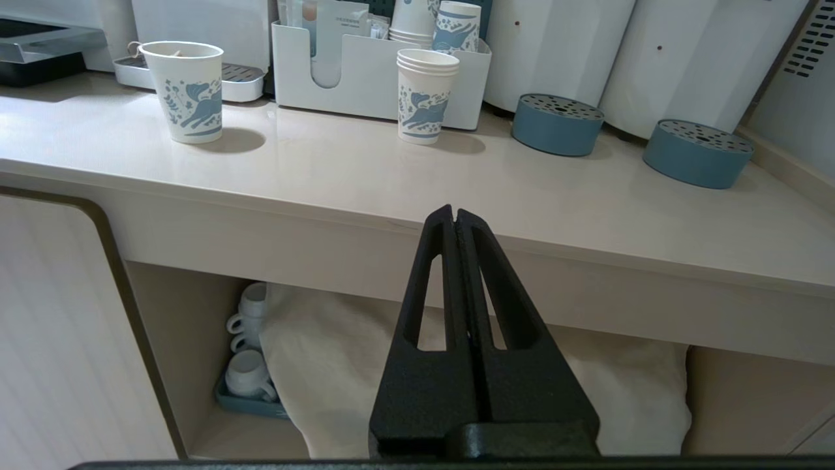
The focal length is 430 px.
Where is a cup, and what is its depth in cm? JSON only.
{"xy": [184, 62], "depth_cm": 39.9}
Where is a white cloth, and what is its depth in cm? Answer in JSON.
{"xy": [326, 335], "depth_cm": 67.4}
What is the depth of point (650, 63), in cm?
59.9
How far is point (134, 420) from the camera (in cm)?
58.5
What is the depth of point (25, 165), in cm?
38.0
